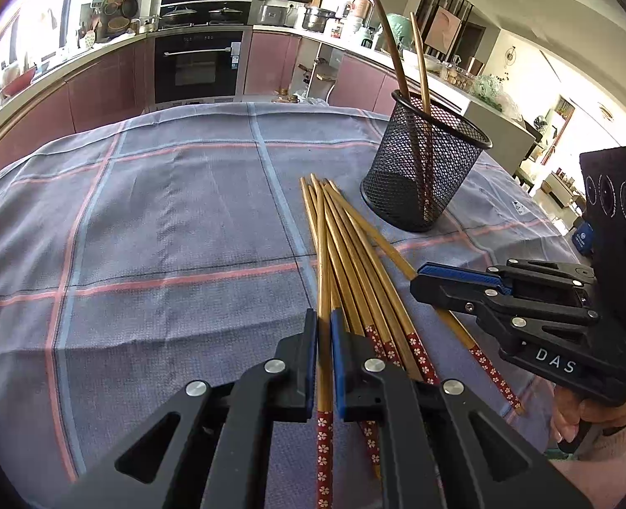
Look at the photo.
Operator: In terms of distance from the camera, by what margin does point 311,160 exceed point 116,341?
Robot: 5.6 in
Operator: What distance separates point 476,308 from the camera?
Robot: 4.3 in
Operator: How far is point 446,259 away from point 116,341?
Robot: 9.4 in
Operator: Check if point 115,353 is closer to camera than point 434,49.
Robot: Yes
Operator: So how far is point 519,280 from point 115,353?
Robot: 9.3 in
